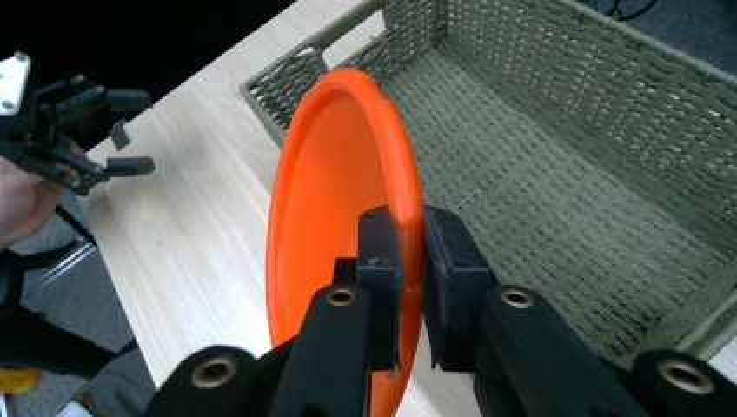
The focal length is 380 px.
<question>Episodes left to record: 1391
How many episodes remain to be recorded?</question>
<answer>There are 1391 episodes left to record.</answer>
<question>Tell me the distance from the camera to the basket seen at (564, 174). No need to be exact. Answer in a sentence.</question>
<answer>Looking through the camera, the basket seen at (564, 174) is about 37 cm away.</answer>
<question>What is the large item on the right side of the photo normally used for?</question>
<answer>Storing or carrying items</answer>
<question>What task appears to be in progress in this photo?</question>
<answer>Moving an orange dish-like object with a gripper</answer>
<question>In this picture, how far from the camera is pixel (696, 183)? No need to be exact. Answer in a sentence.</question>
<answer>From the lens, pixel (696, 183) is about 33 cm away.</answer>
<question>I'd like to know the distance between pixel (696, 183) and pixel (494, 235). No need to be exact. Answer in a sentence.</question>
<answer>The distance of pixel (696, 183) from pixel (494, 235) is about 17 cm.</answer>
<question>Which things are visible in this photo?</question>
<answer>Orange dish-like object, woven basket, table, black grippers, part of a hand</answer>
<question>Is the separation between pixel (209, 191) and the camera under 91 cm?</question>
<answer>yes</answer>
